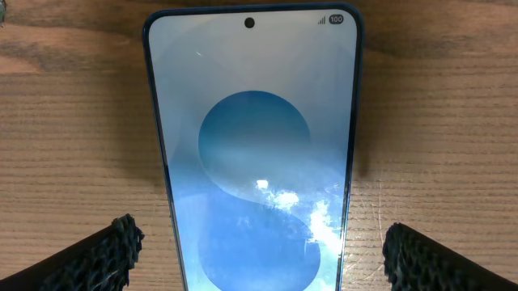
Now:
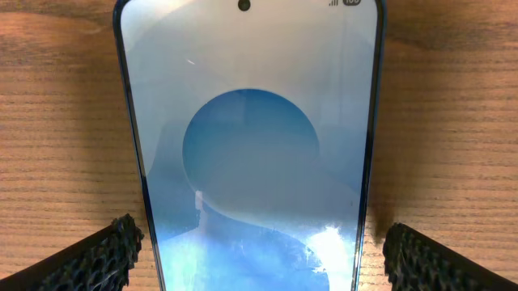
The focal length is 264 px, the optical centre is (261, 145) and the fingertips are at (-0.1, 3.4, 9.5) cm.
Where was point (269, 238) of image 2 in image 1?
[269, 214]
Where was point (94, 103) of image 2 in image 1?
[123, 102]
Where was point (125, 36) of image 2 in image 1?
[152, 48]
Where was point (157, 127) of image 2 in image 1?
[178, 123]
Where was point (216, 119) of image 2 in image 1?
[225, 115]
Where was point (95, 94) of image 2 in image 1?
[124, 94]
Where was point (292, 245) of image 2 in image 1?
[289, 220]
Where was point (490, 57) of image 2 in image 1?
[451, 64]
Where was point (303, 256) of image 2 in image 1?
[298, 229]
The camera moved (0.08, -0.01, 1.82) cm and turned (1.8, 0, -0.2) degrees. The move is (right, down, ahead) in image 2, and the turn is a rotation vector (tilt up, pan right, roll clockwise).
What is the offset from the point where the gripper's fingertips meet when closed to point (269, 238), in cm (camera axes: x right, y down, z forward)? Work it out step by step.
Match in image 1: (269, 214)
Lens distortion: small
Without the rotation = (269, 214) rotated by (-1.8, 0, 0.2) degrees = (269, 223)
Disparity in y = 223 - 238 = -15 px
Pixels from centre = 223 - 145 = 78 px
Depth = (focal length * move down - pixels from centre * move ahead) / disparity = (264 * (-0.01) - 78 * 1.82) / (-15) = (-2.64 - 141.96) / (-15) = -144.6 / (-15) = 9.6 cm
Right of the camera = (x - centre x) * depth / focal length = (269 - 261) * 9.6 / 264 = 0.3 cm
Down from the camera = (y - centre y) * depth / focal length = (238 - 145) * 9.6 / 264 = 3.4 cm
Offset = (right, down, depth) - fingertips = (0.3, 3.4, 9.6) - (-0.1, 3.4, 9.5) = (0.4, 0.0, 0.1) cm
If I closed now, would that point be between the fingertips? yes
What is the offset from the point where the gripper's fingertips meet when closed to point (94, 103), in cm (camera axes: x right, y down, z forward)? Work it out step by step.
Match in image 1: (123, 102)
Lens distortion: small
Without the rotation = (123, 102) rotated by (-1.8, 0, 0.2) degrees = (124, 110)
Disparity in x = 124 - 94 = 30 px
Pixels from centre = 124 - 261 = -137 px
Depth = (focal length * move right - pixels from centre * move ahead) / disparity = (264 * 0.08 - (-137) * 1.82) / 30 = (21.12 - (-249.34)) / 30 = 270.46 / 30 = 9.0 cm
Right of the camera = (x - centre x) * depth / focal length = (94 - 261) * 9.0 / 264 = -5.7 cm
Down from the camera = (y - centre y) * depth / focal length = (103 - 145) * 9.0 / 264 = -1.4 cm
Offset = (right, down, depth) - fingertips = (-5.7, -1.4, 9.0) - (-0.1, 3.4, 9.5) = (-5.6, -4.8, -0.5) cm
If I closed now, would that point be between the fingertips? no
